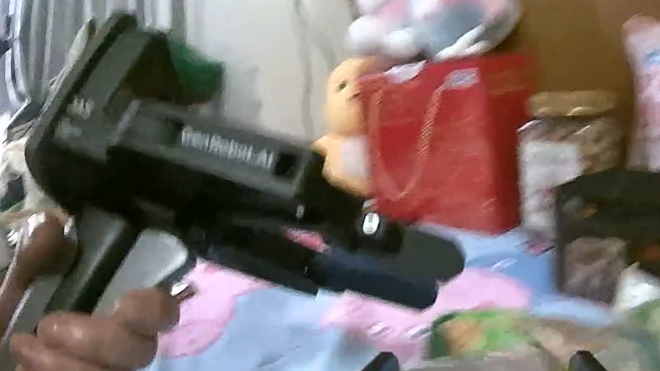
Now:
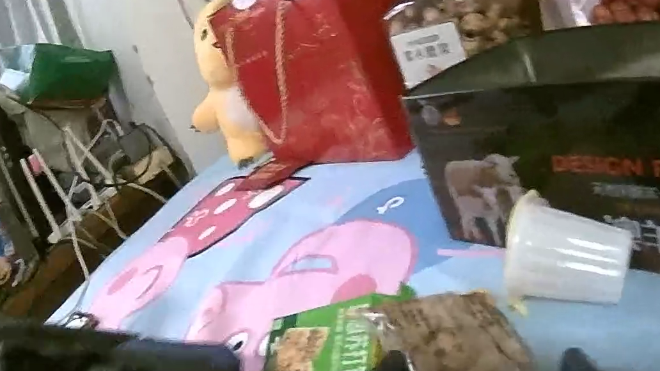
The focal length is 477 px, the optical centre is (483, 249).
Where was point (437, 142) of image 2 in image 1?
[570, 224]
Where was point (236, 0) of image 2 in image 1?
[391, 71]
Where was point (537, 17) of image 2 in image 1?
[626, 154]
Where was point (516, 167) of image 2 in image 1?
[626, 248]
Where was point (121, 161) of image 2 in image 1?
hidden
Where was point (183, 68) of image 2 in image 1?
[291, 104]
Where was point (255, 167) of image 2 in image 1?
hidden
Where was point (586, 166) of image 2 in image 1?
out of view
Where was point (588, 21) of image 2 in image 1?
out of view
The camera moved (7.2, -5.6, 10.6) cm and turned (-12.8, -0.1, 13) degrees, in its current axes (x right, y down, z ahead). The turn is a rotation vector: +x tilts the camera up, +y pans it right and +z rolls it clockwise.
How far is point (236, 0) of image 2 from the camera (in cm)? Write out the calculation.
Same point in image 1: (391, 71)
Lens distortion: too large to triangulate
Estimated depth ≈ 35.9 cm
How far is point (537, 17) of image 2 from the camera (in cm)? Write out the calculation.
Same point in image 1: (626, 154)
Lens distortion: too large to triangulate
Estimated depth ≈ 33.8 cm
